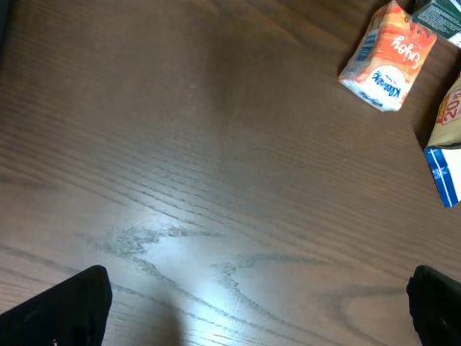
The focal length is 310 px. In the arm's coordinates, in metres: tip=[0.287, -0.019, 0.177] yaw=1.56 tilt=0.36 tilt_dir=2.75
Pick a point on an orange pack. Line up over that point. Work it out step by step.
Orange pack: at (383, 66)
Spot straight below the gripper: (225, 187)
Gap right in the image ≈ 0.123 m
Gap up in the image ≈ 0.100 m
Image right, in the arm's axes = (cos(yaw), sin(yaw)) = (cos(1.56), sin(1.56)) = (0.011, 1.000)
Image up, in the arm's axes = (-sin(yaw), cos(yaw)) = (-1.000, 0.011)
Move = gap right × image right + gap up × image up = 0.123 × (0.011, 1.000) + 0.100 × (-1.000, 0.011) = (-0.099, 0.124) m
Goal = tip + move = (0.287, -0.019) + (-0.099, 0.124) = (0.188, 0.105) m
Distance to move = √((-0.099)² + 0.124²) = 0.159 m
Lined up already (within 0.02 m)? 0.159 ≥ 0.02, so no
